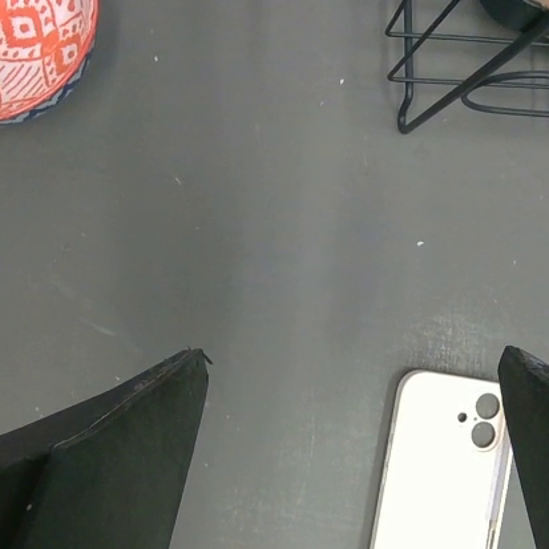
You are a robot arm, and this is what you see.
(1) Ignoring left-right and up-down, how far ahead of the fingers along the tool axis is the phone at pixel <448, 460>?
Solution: Approximately 0.046 meters.
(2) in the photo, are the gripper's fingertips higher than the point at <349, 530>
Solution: Yes.
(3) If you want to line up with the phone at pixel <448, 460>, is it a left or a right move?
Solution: Right.
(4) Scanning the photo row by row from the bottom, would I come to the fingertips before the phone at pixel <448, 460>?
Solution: No.
